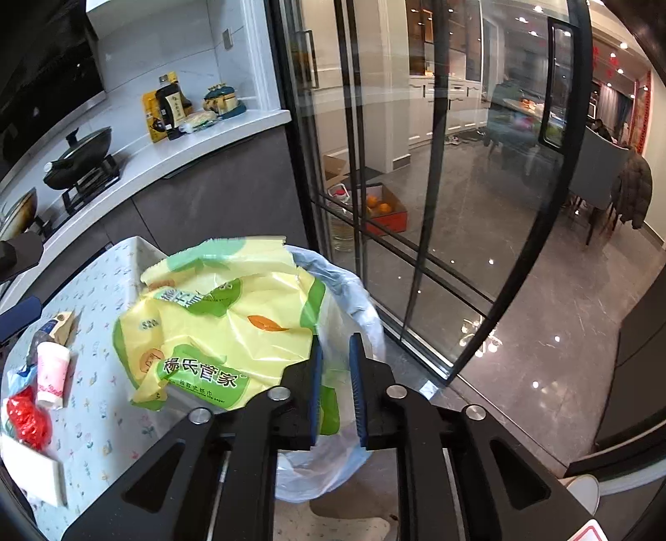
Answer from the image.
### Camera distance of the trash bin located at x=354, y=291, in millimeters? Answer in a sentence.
Looking through the camera, the trash bin located at x=354, y=291 is about 240mm away.

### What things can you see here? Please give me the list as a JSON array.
["gripper jaws", "yellow-green plastic package", "lined bin", "patterned tablecloth", "paper cup", "red plastic bundle", "pan with lid", "gas stove", "bottles", "kitchen counter", "glass doors", "box with orange fruit", "chairs", "dark jacket"]

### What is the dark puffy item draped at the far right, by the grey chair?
A jacket

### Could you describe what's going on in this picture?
A black two-jawed gripper reaches into a kitchen, with a crumpled yellow-green plastic package in front of it on top of a bin lined with a pale bag. To the left are a table with a patterned cloth and a counter holding cookware and bottles. Black-framed glass doors on the right open toward a dining area with a shiny grey floor.

